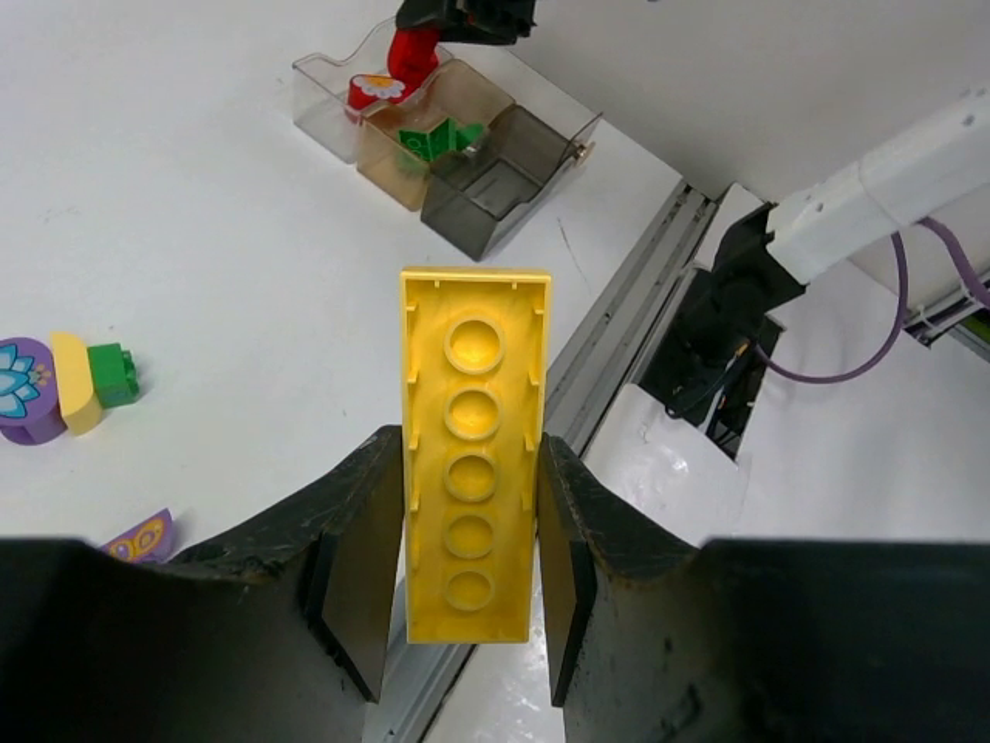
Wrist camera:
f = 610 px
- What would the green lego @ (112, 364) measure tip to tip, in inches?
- 1.6 inches.
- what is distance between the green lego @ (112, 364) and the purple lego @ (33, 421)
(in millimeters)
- 55 millimeters.
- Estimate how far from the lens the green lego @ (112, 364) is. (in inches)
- 15.6 inches.
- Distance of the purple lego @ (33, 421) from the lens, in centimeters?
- 36.4 centimeters.
